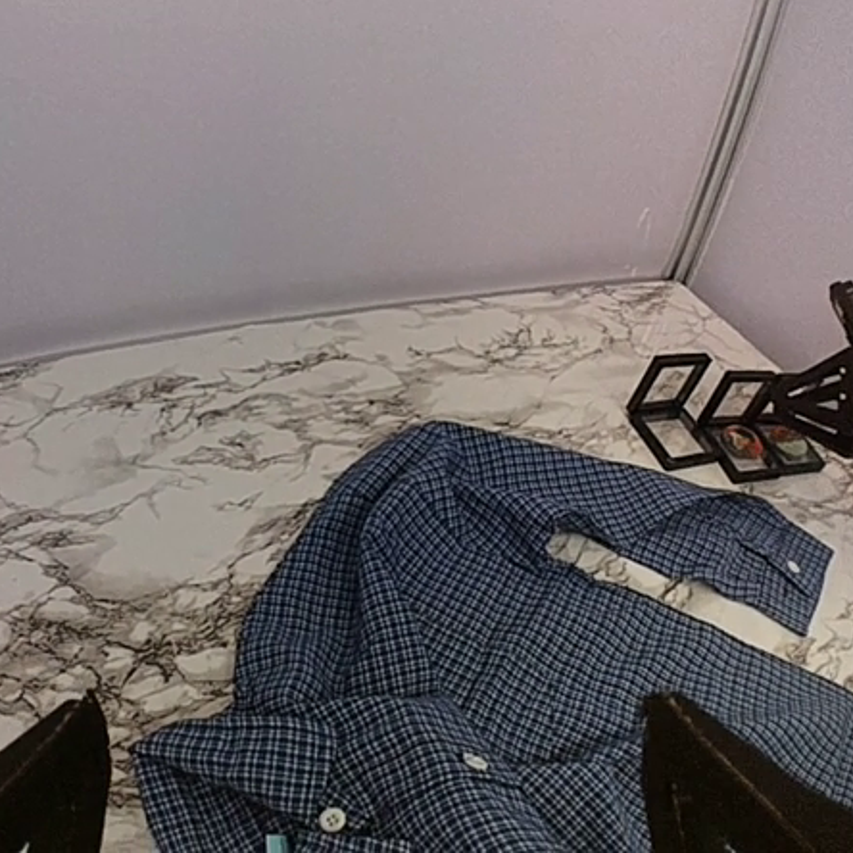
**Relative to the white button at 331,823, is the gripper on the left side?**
no

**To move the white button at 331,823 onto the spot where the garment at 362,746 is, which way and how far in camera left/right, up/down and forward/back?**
1.4 cm right, then 2.9 cm up, then 2.5 cm forward

